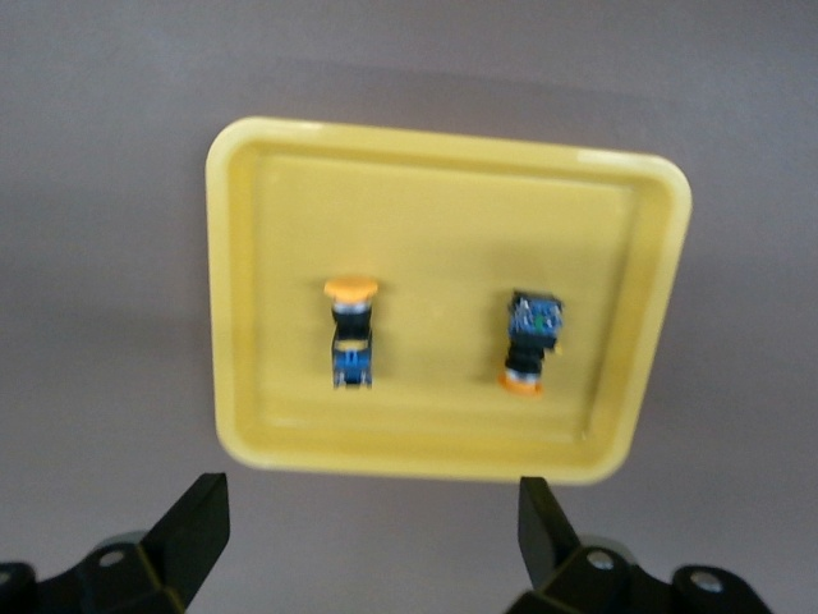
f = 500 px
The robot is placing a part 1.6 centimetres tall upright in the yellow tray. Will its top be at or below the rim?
Yep.
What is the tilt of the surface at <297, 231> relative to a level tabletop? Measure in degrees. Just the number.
1
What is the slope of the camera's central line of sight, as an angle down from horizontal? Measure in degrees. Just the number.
73
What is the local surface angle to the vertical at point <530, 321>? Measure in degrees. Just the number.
77
